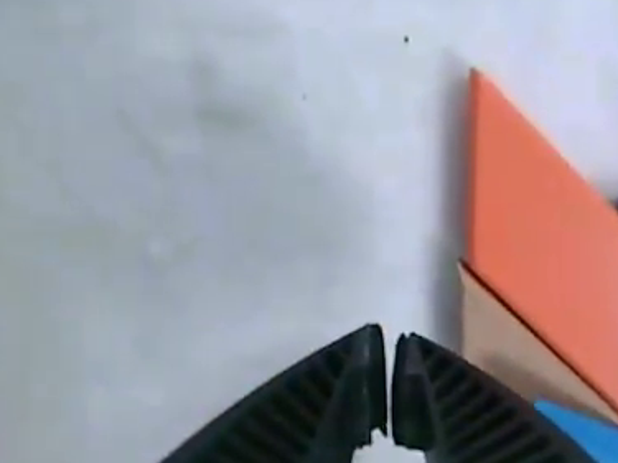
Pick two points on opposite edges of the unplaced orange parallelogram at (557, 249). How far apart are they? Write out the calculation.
Physical size ≈ 2.5 cm
Endpoints: (504, 302), (607, 202)
Apparent size = √((607 − 504)² + (302 − 202)²) = 144 px
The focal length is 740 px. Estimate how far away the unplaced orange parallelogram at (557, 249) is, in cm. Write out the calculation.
Depth = focal length × physical size / apparent size = 740 × 2.5 / 144 = 12.8 cm
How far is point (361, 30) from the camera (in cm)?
12.8
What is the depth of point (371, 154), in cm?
13.5
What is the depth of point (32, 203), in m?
0.140
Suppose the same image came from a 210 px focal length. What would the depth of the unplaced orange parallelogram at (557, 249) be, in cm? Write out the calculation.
Depth = focal length × physical size / apparent size = 210 × 2.5 / 144 = 3.6 cm
